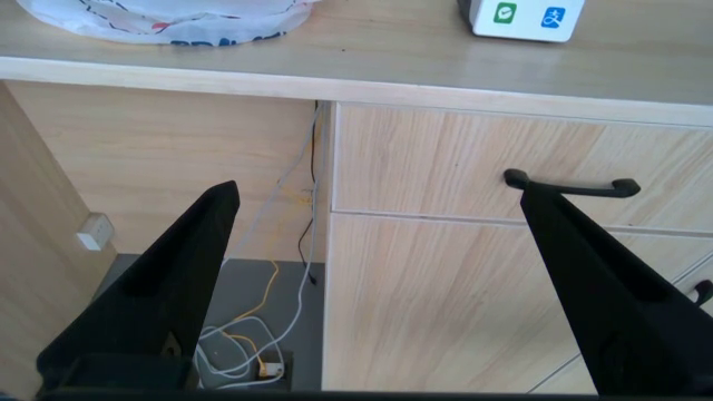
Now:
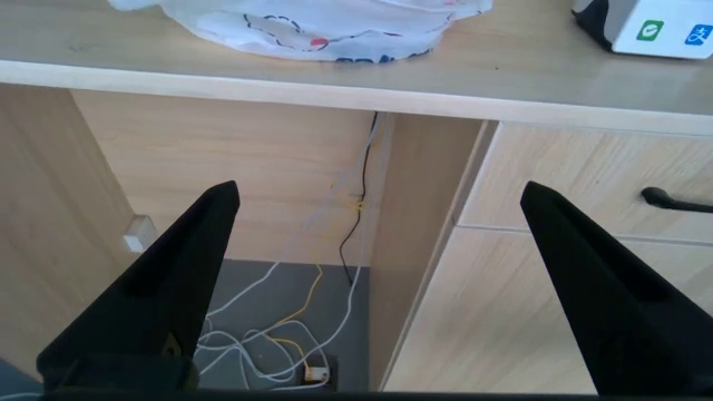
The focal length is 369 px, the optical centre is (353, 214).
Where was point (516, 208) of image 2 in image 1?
[387, 193]
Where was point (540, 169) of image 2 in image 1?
[395, 152]
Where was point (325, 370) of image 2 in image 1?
[280, 365]
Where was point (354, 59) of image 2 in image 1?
[190, 42]
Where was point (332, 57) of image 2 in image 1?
[167, 40]
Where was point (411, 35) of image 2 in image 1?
[253, 17]
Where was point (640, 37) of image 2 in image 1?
[496, 19]
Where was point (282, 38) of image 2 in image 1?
[116, 21]
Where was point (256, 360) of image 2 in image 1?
[211, 356]
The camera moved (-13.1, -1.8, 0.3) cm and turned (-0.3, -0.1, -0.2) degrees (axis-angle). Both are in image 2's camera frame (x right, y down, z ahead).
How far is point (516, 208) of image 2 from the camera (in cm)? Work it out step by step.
Match in image 1: (387, 193)
Lens distortion: small
Without the rotation = (387, 193) rotated by (0.3, 0.1, 0.2) degrees = (388, 191)
Shift in x = 388 - 516 = -128 px
Pixels from centre = 388 - 353 = 35 px
Depth = (focal length · move right - pixels from centre · move ahead) / shift = (369 · (-13.1) - 35 · 0.3) / (-128) = (-4833.9 - 10.5) / (-128) = -4844.4 / (-128) = 37.8 cm
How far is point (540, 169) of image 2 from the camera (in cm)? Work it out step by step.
Match in image 1: (395, 152)
Lens distortion: small
Without the rotation = (395, 152) rotated by (0.3, 0.1, 0.2) degrees = (396, 150)
Shift in x = 396 - 540 = -144 px
Pixels from centre = 396 - 353 = 43 px
Depth = (focal length · move right - pixels from centre · move ahead) / shift = (369 · (-13.1) - 43 · 0.3) / (-144) = (-4833.9 - 12.9) / (-144) = -4846.8 / (-144) = 33.7 cm
